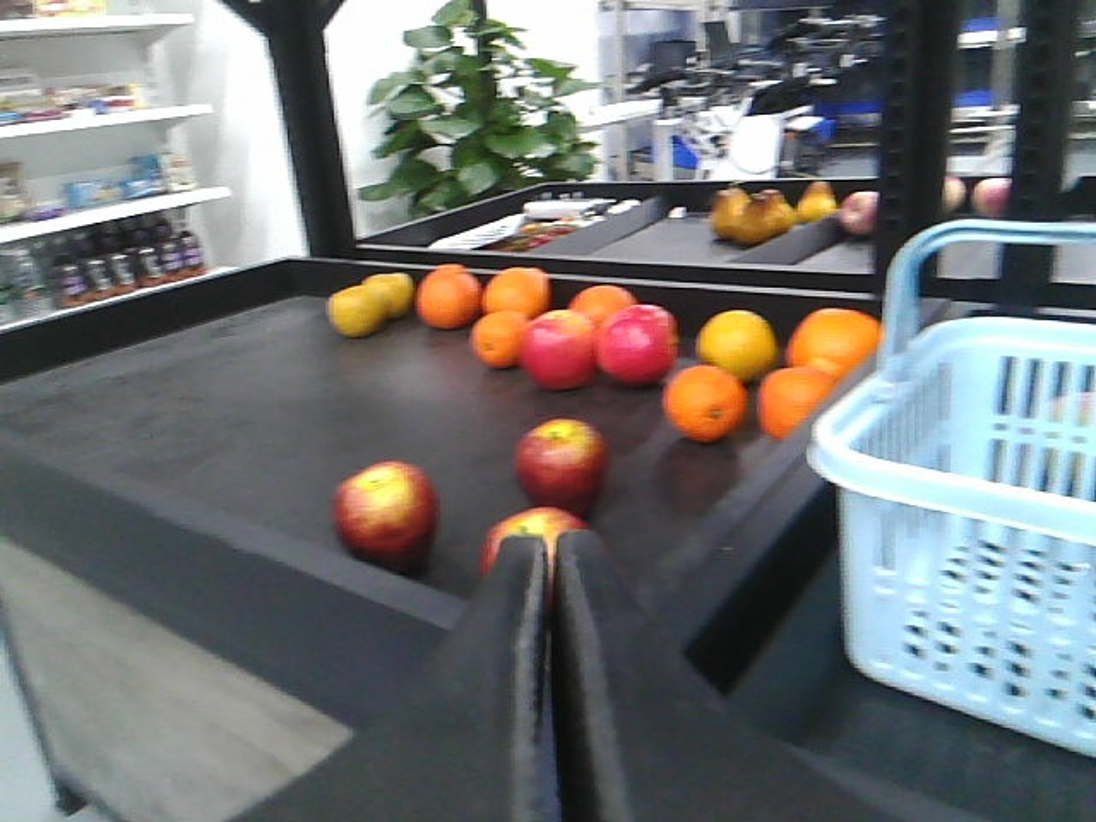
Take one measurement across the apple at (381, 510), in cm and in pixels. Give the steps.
Real size ≈ 7.9 cm
Opposite edges: (334, 495), (435, 528)
Size in the image = √((435 - 334)² + (528 - 495)²) = 106 px
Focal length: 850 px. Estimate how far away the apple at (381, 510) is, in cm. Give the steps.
Distance = focal length × real size / size in the image = 850 × 7.9 / 106 = 63.3 cm
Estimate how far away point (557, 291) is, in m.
1.248
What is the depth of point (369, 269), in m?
1.484
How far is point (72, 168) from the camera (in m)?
3.105
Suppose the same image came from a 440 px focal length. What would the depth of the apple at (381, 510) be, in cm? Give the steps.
Distance = focal length × real size / size in the image = 440 × 7.9 / 106 = 32.8 cm
